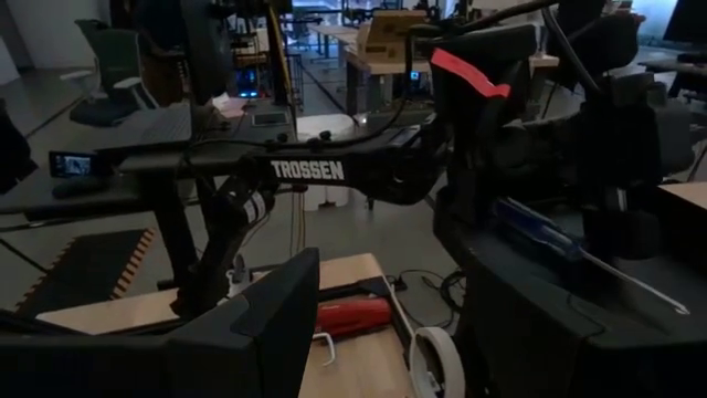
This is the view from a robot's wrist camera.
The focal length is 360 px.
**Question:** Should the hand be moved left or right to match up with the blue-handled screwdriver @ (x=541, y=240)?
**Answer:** Right

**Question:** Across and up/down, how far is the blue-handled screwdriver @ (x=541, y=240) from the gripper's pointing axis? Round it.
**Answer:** Right: 16 cm and down: 9 cm

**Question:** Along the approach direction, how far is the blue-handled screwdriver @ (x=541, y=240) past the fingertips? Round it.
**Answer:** Approx. 20 cm

